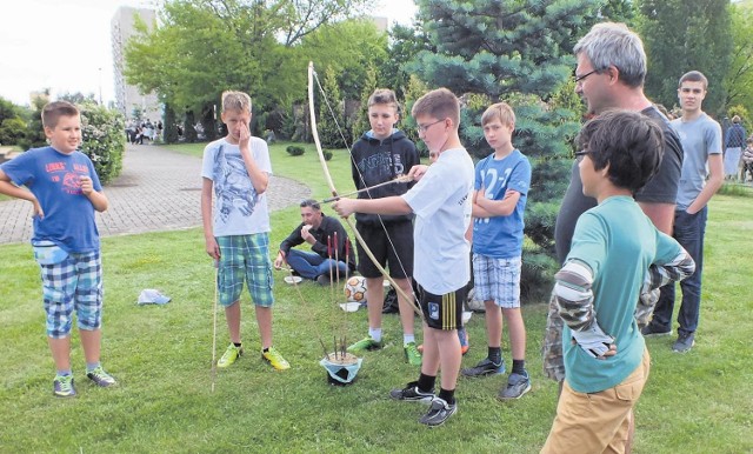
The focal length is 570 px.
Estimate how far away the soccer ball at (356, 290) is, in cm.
593.0
